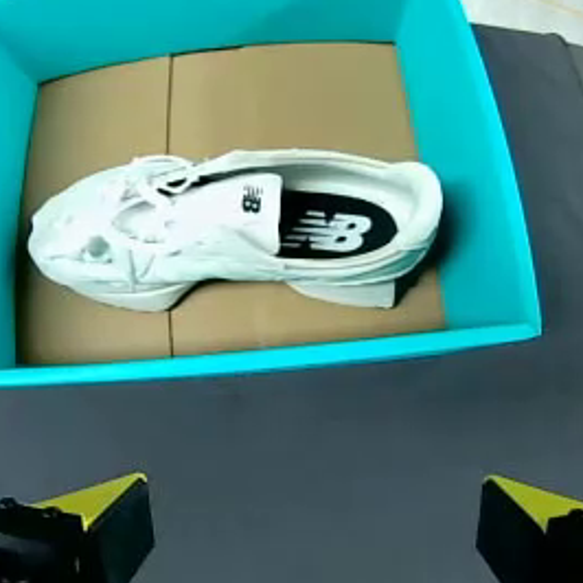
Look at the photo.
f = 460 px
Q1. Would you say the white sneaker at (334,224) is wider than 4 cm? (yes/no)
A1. yes

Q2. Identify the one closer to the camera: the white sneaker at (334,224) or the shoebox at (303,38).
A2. white sneaker

